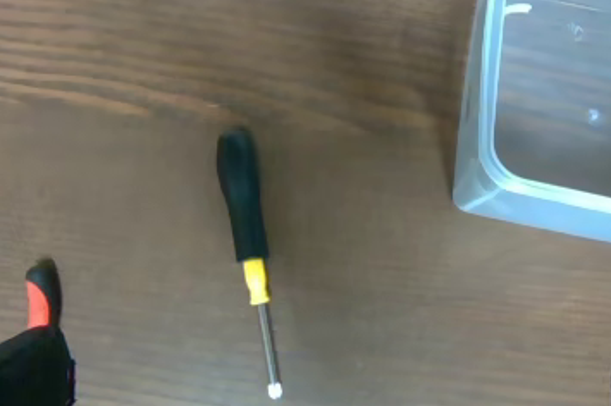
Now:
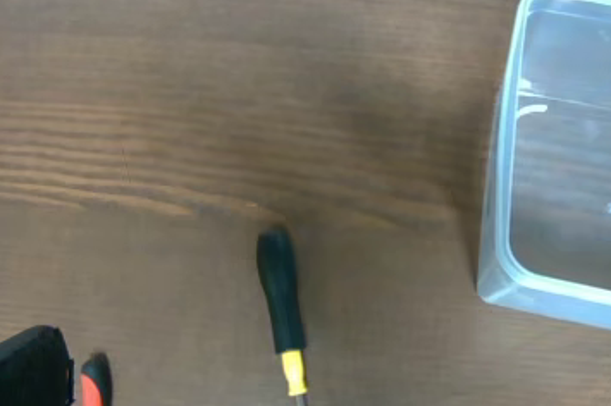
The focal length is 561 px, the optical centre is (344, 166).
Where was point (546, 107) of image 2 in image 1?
[530, 7]
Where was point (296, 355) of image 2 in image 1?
[259, 263]
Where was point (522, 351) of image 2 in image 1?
[493, 263]
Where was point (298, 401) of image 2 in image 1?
[260, 311]
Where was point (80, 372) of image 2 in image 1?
[25, 281]
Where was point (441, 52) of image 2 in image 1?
out of view
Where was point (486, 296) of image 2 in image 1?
[462, 205]
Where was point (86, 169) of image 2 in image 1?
[26, 62]
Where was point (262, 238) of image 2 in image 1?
[223, 140]
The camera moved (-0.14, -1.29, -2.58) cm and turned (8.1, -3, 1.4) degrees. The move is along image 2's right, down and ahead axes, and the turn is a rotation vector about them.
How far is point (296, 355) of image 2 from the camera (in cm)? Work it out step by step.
In image 1: (259, 263)
Lens distortion: small
With the camera's turn undone = (259, 263) rotated by (-8.1, 3, -1.4) degrees = (290, 348)
Shift in y = 348 − 355 = -7 px, too small to triangulate
Estimated depth ≈ 32.6 cm
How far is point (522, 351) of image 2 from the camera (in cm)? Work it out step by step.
In image 1: (493, 263)
Lens distortion: small
With the camera's turn undone = (493, 263) rotated by (-8.1, 3, -1.4) degrees = (534, 345)
Shift in x = 534 − 522 = 12 px
Pixels from centre = 534 − 344 = 190 px
Depth = (focal length × move right − pixels from centre × move ahead) / shift = (561 × (-0.14) − 190 × (-2.58)) / 12 = (-78.54 − (-490.2)) / 12 = 411.66 / 12 = 34.3 cm
